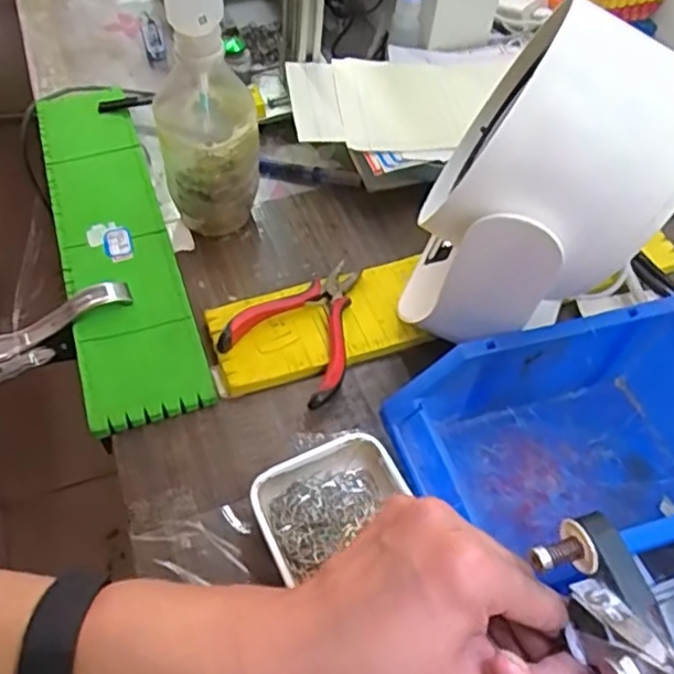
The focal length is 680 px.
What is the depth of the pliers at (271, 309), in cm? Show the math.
Edges: (216, 350), (361, 272)
Physical size parallel to the image plane ≈ 11.2 cm
Size in pixels = √((361 - 216)² + (350 - 272)²) = 165 px
Depth = focal length · physical size / size in pixels = 680 · 11.2 / 165 = 46.2 cm
